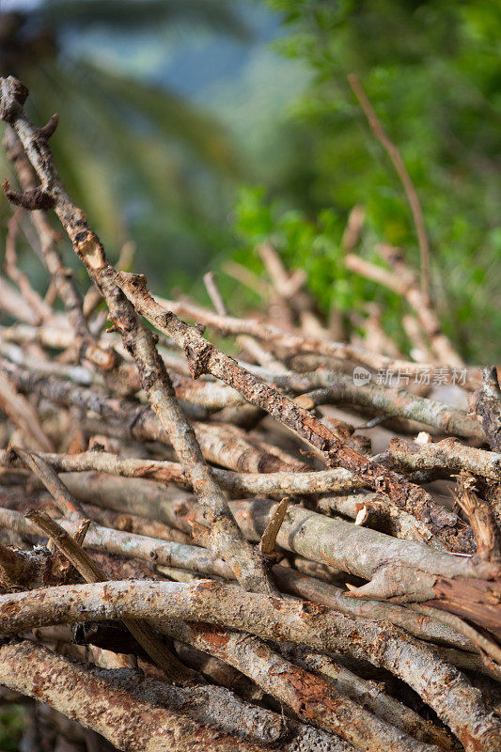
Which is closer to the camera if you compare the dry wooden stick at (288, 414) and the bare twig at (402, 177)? dry wooden stick
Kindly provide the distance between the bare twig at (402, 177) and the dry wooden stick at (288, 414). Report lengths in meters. 0.96
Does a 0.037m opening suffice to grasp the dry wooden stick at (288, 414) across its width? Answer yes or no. Yes
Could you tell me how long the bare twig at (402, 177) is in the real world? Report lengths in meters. 0.49
